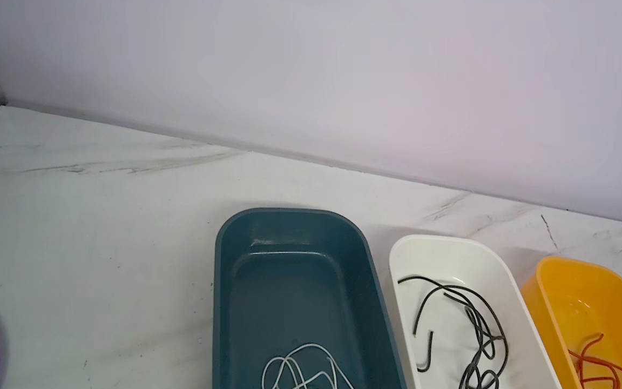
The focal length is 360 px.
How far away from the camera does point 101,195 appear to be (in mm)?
460

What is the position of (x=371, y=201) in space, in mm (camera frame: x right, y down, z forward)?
(94, 13, 549)

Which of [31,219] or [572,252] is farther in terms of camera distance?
[572,252]

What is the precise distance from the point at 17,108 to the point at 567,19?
0.715 m

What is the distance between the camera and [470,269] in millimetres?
454

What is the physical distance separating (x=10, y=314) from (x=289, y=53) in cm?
39.9

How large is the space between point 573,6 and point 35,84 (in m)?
0.702

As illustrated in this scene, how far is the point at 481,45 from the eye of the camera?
1.578ft

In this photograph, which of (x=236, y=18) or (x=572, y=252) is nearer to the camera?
(x=236, y=18)

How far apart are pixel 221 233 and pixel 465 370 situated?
295 mm

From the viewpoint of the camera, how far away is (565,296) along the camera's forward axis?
1.602 feet

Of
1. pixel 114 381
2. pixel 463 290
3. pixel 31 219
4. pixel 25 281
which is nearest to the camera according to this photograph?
pixel 114 381

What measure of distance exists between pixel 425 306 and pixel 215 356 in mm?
265

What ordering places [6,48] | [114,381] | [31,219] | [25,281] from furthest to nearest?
[6,48]
[31,219]
[25,281]
[114,381]

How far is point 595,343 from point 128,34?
722 millimetres

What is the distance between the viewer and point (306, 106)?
55.2 centimetres

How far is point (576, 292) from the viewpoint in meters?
0.484

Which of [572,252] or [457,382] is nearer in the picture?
[457,382]

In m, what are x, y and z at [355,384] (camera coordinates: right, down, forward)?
(0.046, 0.183, 0.355)

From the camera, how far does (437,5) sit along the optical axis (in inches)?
17.88

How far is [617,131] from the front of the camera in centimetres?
55.8

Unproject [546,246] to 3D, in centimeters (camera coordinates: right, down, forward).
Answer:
(39.1, 8.1, 56.5)

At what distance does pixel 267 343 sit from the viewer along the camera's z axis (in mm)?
369
